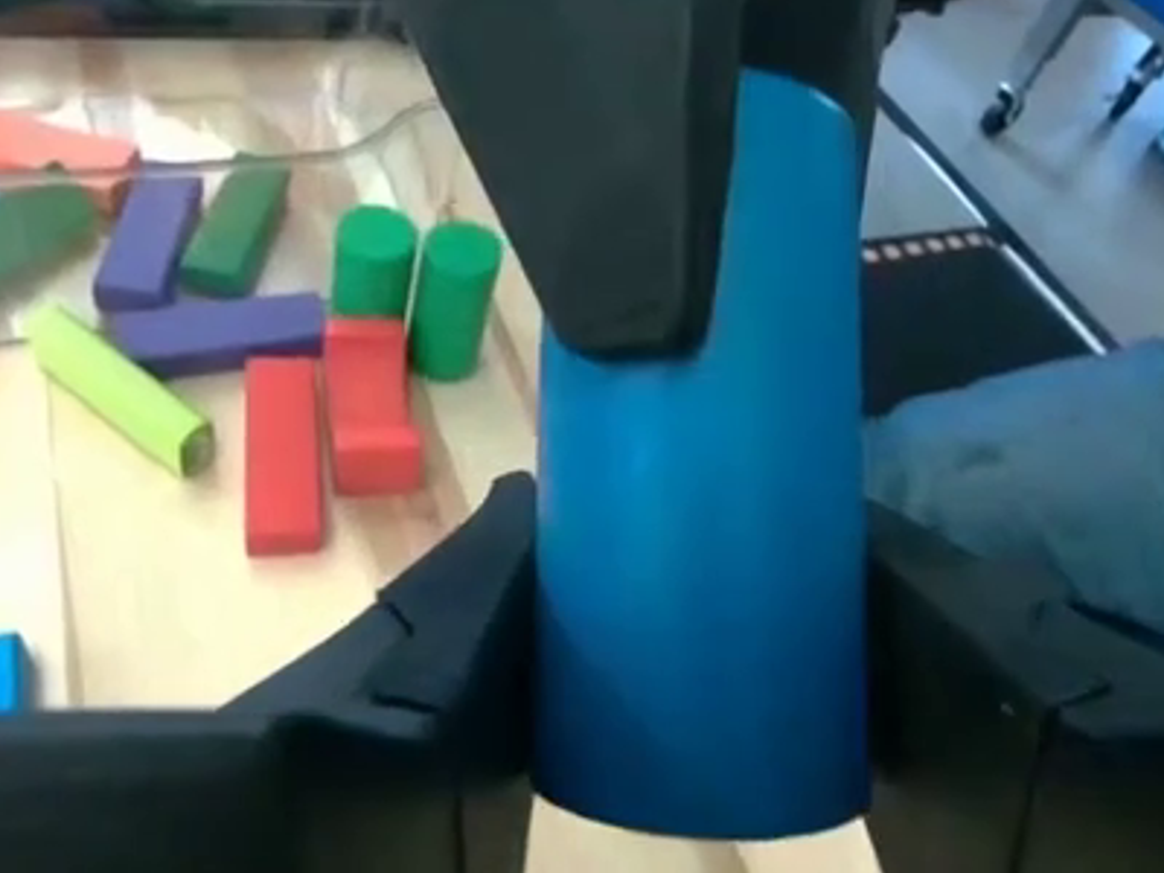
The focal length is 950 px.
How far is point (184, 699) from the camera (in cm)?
27.8
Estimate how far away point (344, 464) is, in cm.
32.2
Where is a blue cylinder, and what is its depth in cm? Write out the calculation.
Pixel: (702, 528)
Edges: (542, 455), (859, 455)
Apparent size = 859 - 542 = 317 px
Real size ~ 2.7 cm
Depth = focal length * real size / apparent size = 950 * 2.7 / 317 = 8.1 cm
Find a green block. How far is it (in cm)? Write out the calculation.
Pixel: (222, 257)
Edges: (204, 215), (269, 241)
Apparent size = sqrt((269 - 204)**2 + (241 - 215)**2) = 70 px
Real size ~ 2.7 cm
Depth = focal length * real size / apparent size = 950 * 2.7 / 70 = 36.6 cm
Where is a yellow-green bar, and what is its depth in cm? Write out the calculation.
Pixel: (126, 397)
Edges: (27, 319), (210, 462)
Apparent size = sqrt((210 - 27)**2 + (462 - 319)**2) = 232 px
Real size ~ 8.1 cm
Depth = focal length * real size / apparent size = 950 * 8.1 / 232 = 33.2 cm
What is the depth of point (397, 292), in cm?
35.0
